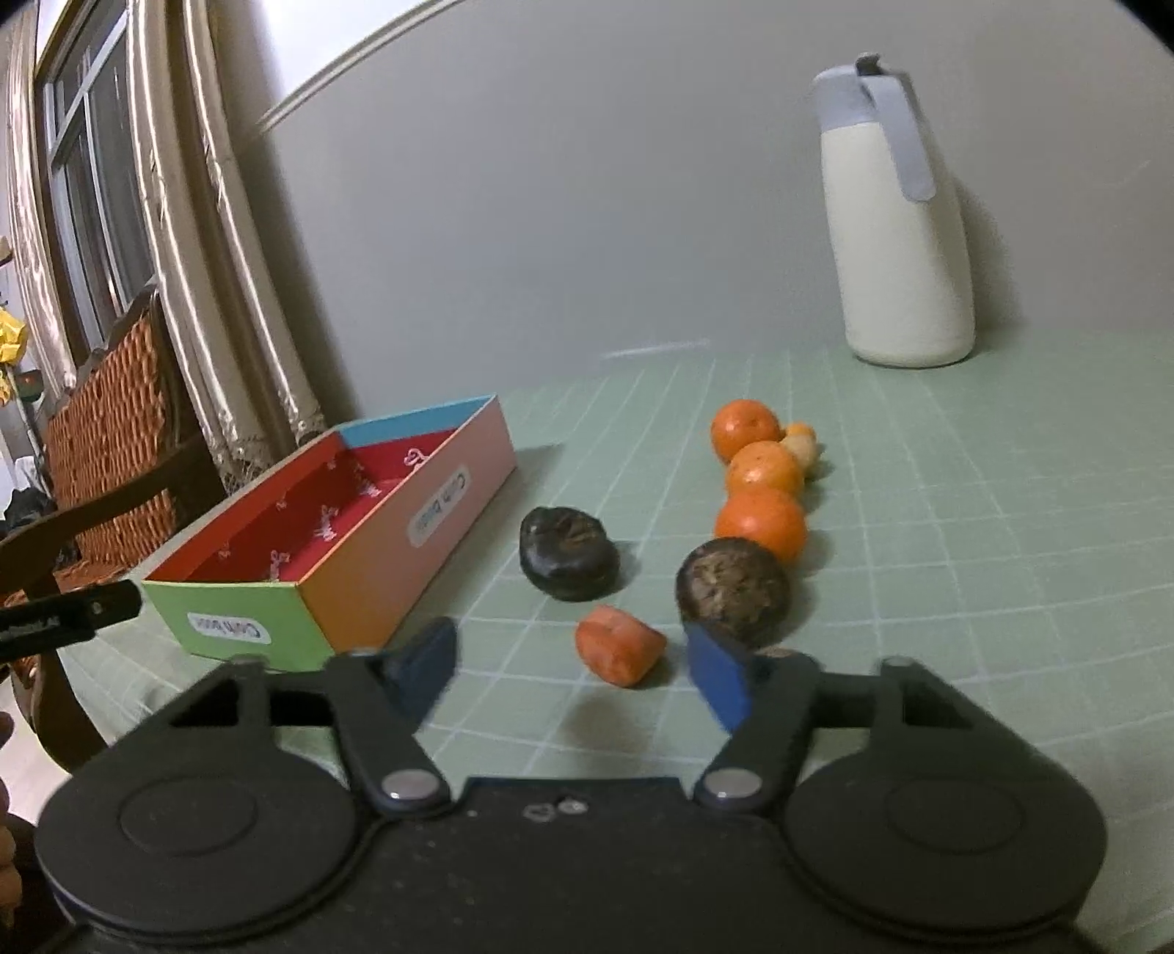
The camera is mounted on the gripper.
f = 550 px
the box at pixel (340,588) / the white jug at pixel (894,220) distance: 46.7 centimetres
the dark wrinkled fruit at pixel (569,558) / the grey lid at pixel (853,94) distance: 43.1 centimetres
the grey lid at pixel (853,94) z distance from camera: 31.1 centimetres
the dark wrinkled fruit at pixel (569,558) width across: 4.7 centimetres
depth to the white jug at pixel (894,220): 34.5 centimetres
